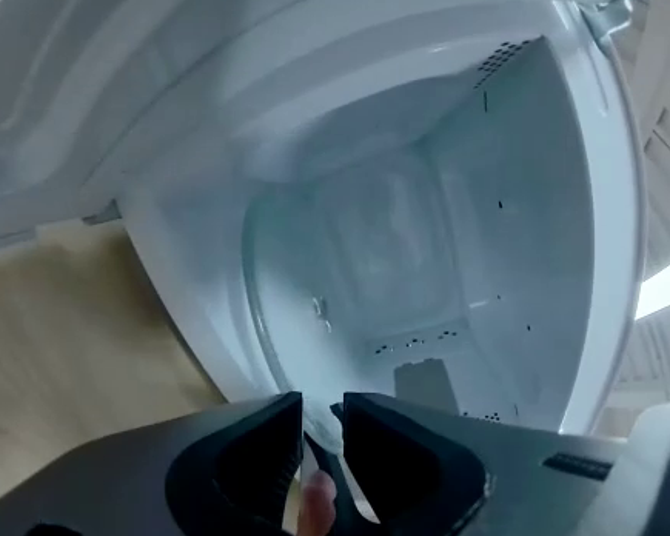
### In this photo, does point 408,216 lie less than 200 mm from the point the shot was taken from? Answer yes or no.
No

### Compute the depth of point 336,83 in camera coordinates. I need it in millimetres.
69 mm

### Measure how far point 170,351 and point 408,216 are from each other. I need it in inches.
12.1 in

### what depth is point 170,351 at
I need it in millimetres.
120 mm

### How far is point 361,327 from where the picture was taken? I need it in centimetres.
37.2 cm

